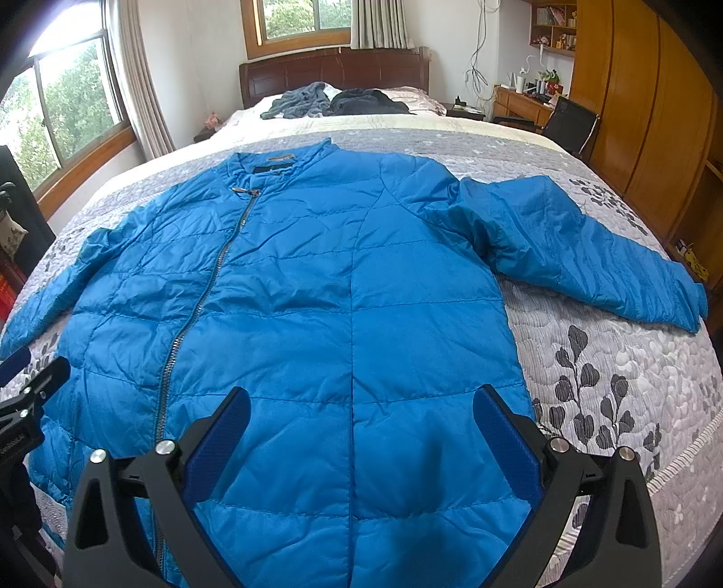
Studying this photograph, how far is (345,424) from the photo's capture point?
0.135 m

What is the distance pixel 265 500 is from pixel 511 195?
0.301 m

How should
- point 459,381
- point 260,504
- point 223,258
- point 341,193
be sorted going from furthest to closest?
point 341,193 → point 223,258 → point 459,381 → point 260,504

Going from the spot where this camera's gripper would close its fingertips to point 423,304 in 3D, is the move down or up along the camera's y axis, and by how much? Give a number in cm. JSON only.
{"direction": "up", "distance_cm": 3.8}

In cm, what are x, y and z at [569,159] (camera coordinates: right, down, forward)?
(46.7, -32.9, 42.1)

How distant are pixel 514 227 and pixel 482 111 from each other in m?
2.836

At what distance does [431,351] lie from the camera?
0.519 feet

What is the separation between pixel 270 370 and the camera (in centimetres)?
15.5

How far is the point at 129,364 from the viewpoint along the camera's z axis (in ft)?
0.506

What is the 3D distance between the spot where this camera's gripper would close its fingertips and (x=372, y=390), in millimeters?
20

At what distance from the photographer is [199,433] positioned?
0.070 meters

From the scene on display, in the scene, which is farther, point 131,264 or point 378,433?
point 131,264

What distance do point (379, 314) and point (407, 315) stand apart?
0.018 m

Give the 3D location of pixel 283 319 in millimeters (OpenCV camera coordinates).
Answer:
(-51, 8, 181)

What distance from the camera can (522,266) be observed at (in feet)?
0.642

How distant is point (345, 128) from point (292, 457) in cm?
58.1

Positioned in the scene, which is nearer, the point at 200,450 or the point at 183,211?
the point at 200,450

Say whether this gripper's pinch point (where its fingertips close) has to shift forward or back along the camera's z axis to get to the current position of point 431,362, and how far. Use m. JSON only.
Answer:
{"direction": "forward", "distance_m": 0.024}

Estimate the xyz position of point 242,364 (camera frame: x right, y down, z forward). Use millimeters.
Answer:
(-72, 35, 157)

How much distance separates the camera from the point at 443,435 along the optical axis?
0.419 ft

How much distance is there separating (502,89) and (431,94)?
27.56 inches

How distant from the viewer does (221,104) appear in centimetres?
196.9

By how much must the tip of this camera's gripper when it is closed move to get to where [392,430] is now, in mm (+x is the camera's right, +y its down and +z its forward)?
(15, 27, 3)

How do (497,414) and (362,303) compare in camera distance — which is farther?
(362,303)

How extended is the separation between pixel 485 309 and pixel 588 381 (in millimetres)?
109

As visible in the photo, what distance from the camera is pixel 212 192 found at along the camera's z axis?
319mm

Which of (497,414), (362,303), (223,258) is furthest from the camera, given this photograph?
(223,258)
